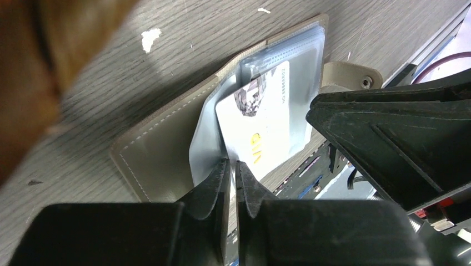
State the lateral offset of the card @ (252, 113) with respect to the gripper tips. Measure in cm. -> I'd say 1.3 centimeters right.
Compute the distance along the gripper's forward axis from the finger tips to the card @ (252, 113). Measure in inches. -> The card @ (252, 113) is 0.8 inches ahead.
